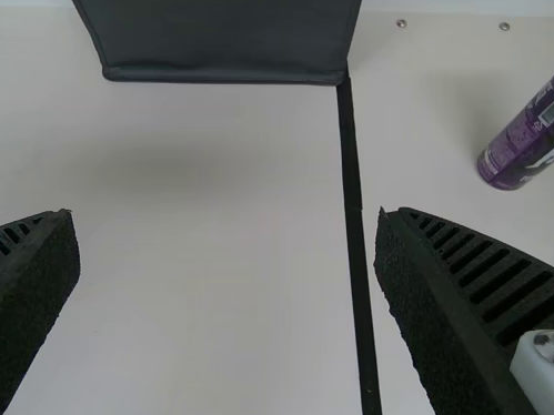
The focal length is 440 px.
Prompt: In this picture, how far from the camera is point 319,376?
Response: approx. 0.41 metres

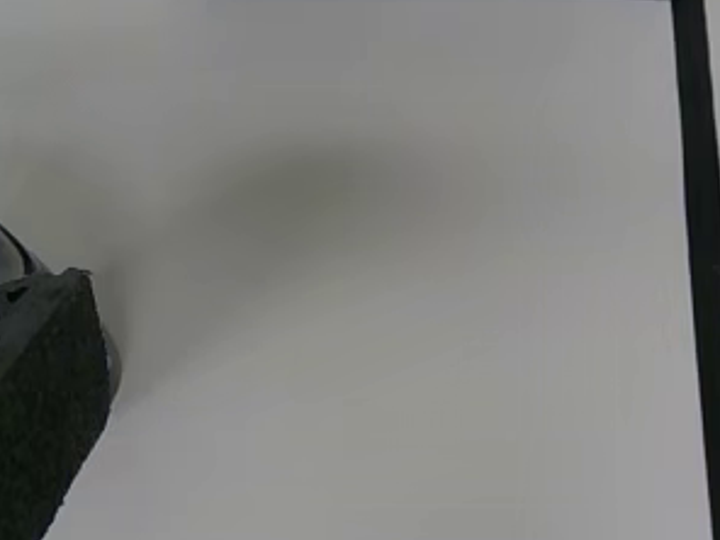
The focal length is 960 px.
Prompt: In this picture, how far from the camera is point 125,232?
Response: approx. 0.50 metres

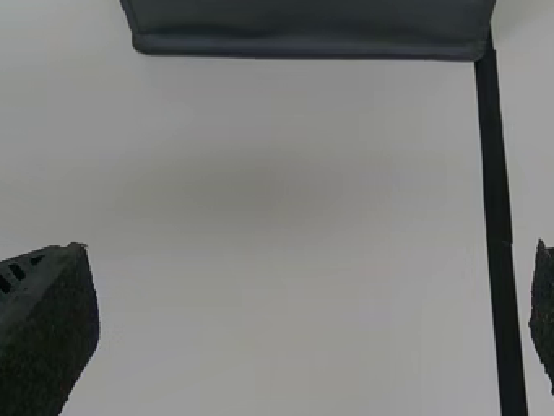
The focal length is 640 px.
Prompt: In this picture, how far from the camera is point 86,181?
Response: approx. 0.51 metres

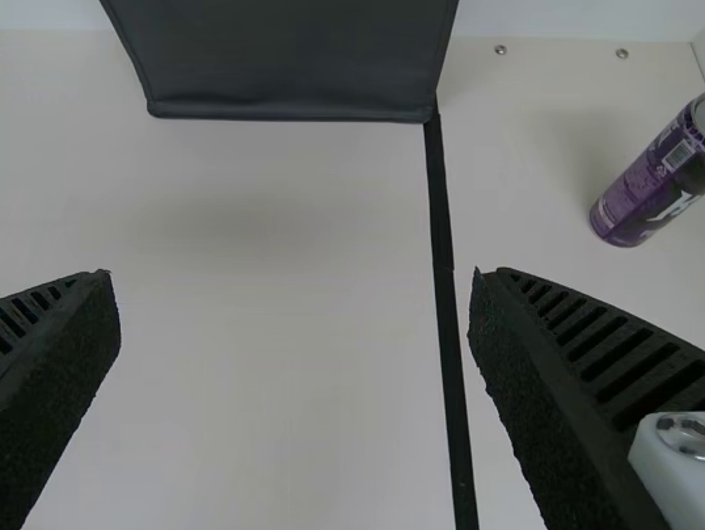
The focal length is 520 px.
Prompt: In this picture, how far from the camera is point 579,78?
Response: approx. 0.58 metres

